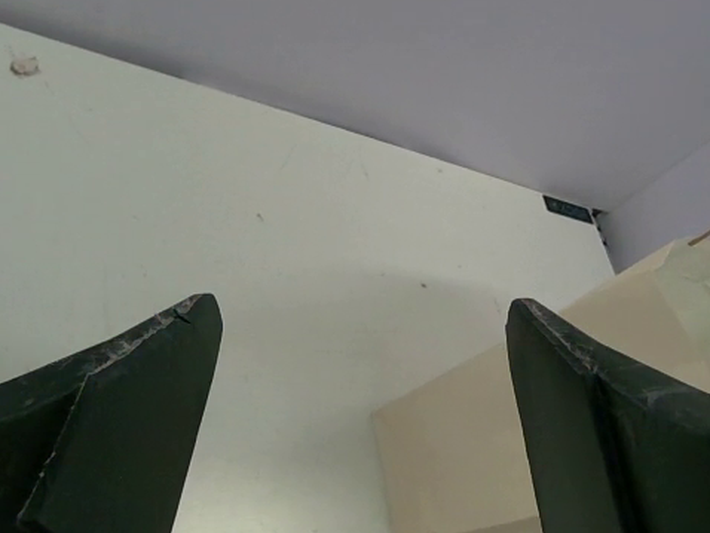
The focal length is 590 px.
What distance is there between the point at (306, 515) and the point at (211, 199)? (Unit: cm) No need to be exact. Looks like 31 centimetres.
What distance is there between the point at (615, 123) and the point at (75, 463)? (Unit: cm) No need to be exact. Looks like 87 centimetres.
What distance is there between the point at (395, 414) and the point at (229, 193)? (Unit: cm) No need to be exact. Looks like 28 centimetres.
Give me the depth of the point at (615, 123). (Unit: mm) 812 millimetres, roughly.
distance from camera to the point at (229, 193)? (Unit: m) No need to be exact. About 0.62 metres.
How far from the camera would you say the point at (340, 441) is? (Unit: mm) I'd say 536 millimetres.
